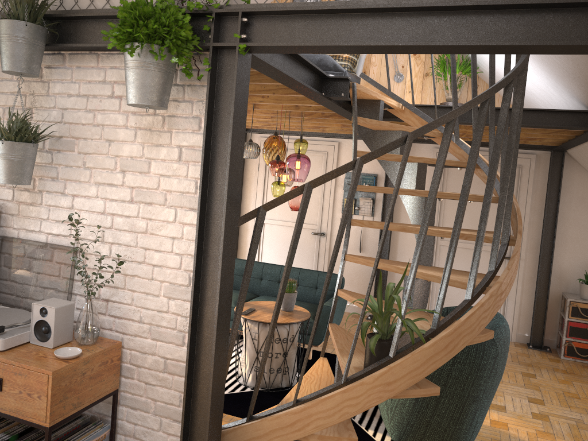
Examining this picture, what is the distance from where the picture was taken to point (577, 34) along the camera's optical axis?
1.76 m

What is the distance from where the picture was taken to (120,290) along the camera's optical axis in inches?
97.6

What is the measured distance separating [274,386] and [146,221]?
243cm

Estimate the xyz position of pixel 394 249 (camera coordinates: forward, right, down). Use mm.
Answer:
(6733, 1326, 670)

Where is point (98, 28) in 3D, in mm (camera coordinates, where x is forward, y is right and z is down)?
(2437, -937, -817)

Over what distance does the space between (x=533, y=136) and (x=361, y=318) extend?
11.5ft

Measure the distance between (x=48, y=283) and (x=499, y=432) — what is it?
339 centimetres

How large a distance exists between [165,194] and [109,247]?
0.41m

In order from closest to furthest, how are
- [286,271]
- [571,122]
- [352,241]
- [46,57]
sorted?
[286,271] → [46,57] → [571,122] → [352,241]

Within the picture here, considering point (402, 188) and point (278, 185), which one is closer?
point (402, 188)

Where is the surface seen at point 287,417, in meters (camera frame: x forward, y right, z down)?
(2.32, -0.03, 1.00)

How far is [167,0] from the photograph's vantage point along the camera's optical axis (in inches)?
85.5

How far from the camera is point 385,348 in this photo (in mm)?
2482

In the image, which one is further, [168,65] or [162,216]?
[162,216]

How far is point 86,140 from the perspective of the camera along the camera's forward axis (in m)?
2.53

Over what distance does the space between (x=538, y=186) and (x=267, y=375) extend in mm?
4043

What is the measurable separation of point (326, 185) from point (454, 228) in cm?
455

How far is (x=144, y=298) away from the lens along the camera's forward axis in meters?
2.43

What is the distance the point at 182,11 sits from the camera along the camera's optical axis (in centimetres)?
217

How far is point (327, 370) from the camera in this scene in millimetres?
3103

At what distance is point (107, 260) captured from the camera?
2.50 meters

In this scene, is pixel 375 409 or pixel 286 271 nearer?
pixel 286 271

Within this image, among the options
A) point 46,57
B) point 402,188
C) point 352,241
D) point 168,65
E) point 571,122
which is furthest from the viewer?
point 352,241
